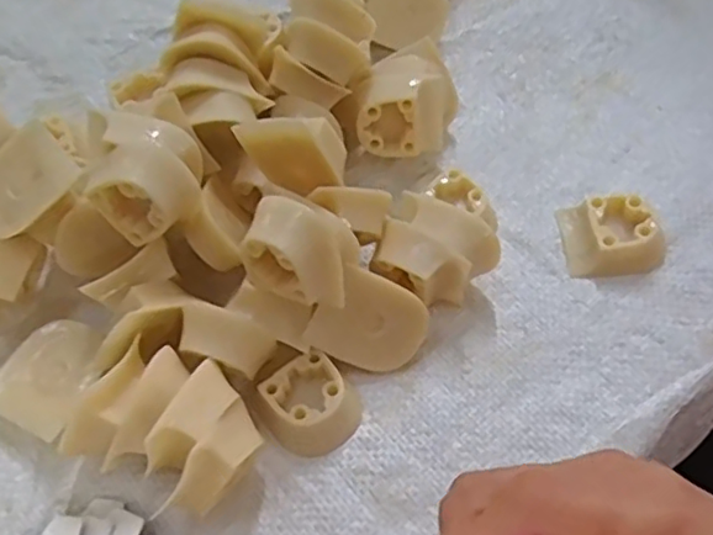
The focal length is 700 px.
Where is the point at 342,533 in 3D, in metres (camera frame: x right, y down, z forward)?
(-0.005, 0.102, 0.269)

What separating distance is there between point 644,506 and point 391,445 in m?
0.12

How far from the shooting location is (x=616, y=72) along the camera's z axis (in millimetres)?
386

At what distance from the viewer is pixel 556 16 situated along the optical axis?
0.40 meters

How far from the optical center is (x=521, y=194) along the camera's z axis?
350 millimetres

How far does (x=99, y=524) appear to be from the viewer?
265 mm

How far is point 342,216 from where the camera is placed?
0.28 meters

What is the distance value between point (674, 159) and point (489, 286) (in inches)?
4.78

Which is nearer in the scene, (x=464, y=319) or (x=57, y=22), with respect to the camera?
(x=464, y=319)

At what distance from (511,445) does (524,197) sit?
4.97 inches

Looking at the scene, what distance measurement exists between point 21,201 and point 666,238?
28.7 centimetres

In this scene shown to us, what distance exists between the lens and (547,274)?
32.4cm

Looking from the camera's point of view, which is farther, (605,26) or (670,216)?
(605,26)

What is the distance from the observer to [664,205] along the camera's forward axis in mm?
341

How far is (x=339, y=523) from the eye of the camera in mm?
271

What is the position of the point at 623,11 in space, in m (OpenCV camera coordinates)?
(0.154, -0.147, 0.405)

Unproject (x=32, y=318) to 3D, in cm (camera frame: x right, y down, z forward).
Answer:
(-14.9, 2.4, 32.3)

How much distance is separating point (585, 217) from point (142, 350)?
0.669 feet

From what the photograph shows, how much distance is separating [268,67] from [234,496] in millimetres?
192

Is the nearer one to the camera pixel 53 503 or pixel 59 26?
pixel 53 503

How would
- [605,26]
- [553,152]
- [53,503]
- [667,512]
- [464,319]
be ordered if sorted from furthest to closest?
1. [605,26]
2. [553,152]
3. [464,319]
4. [53,503]
5. [667,512]

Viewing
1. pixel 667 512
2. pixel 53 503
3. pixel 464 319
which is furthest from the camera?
pixel 464 319

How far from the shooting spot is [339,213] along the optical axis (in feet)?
0.91
